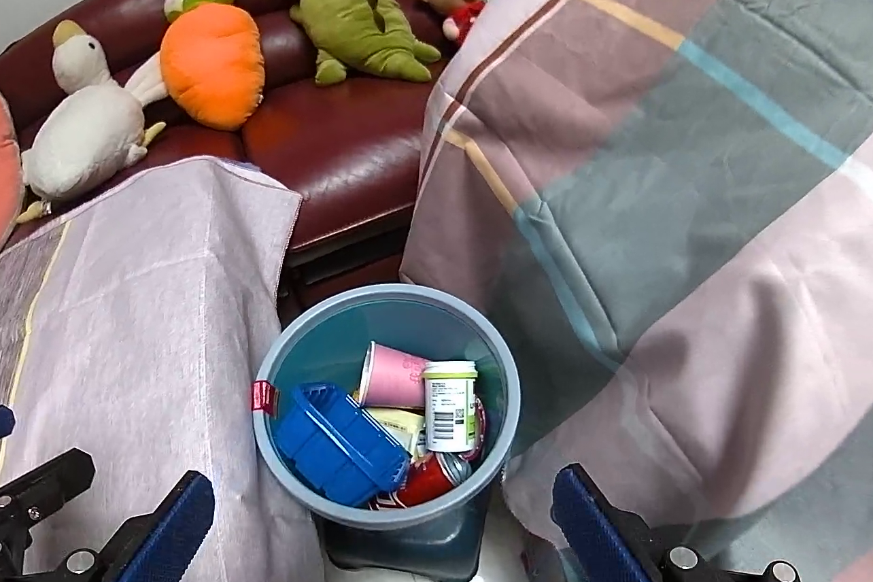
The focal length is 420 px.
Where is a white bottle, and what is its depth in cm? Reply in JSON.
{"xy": [449, 406], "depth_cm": 39.5}
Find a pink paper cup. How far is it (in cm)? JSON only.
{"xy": [394, 376], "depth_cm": 43.5}
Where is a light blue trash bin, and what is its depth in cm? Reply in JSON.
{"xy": [281, 352], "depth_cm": 39.4}
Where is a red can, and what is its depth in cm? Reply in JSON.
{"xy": [434, 481], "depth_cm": 38.7}
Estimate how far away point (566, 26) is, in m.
0.256
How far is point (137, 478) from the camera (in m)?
0.263
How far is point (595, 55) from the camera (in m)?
0.242
